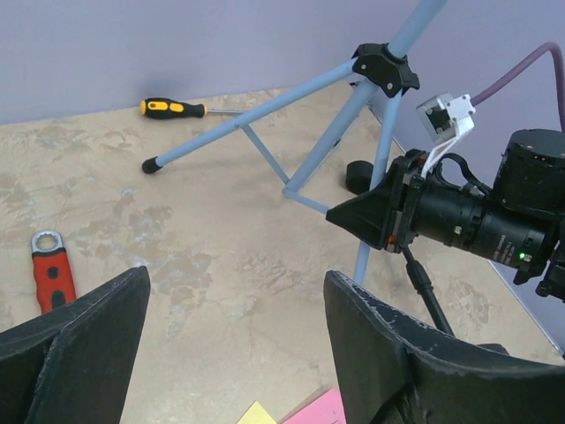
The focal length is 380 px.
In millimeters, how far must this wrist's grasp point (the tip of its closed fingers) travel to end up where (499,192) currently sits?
285

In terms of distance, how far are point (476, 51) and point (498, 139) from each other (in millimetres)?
160

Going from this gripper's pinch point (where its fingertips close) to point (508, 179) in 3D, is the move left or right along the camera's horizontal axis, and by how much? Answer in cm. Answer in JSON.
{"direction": "right", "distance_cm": 20.4}

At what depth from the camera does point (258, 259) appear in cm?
51.8

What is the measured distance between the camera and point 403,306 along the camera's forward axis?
584mm

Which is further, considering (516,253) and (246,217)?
(246,217)

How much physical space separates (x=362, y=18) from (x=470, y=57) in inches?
8.15

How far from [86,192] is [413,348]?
18.73 inches

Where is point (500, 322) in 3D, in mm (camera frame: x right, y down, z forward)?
(358, 183, 653)

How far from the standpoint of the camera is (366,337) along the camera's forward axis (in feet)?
0.31

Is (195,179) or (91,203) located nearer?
(91,203)

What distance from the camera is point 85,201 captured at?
454 mm

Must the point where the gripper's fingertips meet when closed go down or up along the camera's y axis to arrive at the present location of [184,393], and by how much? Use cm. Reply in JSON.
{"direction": "down", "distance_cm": 16.7}

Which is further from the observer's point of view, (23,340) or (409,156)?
(409,156)

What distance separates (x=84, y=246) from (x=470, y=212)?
16.18 inches

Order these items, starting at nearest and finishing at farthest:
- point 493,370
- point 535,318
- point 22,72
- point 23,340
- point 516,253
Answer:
1. point 493,370
2. point 23,340
3. point 516,253
4. point 22,72
5. point 535,318

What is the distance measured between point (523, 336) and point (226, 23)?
0.69m

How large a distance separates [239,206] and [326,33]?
360 millimetres

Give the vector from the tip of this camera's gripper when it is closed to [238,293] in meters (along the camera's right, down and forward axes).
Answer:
(-0.038, 0.078, 0.333)

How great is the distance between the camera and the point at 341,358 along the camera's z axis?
4.74 inches

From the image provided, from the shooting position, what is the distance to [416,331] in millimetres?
88

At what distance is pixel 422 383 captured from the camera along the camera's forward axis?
0.215 feet

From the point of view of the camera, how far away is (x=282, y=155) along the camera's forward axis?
642mm

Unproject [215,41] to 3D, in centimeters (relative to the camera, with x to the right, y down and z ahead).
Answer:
(-9.9, -25.0, 55.5)

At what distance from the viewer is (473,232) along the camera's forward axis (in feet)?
1.20

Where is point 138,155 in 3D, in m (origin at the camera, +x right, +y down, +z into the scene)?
(-0.204, -0.080, 0.522)

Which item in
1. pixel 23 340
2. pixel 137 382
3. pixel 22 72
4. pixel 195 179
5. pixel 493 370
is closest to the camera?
pixel 493 370
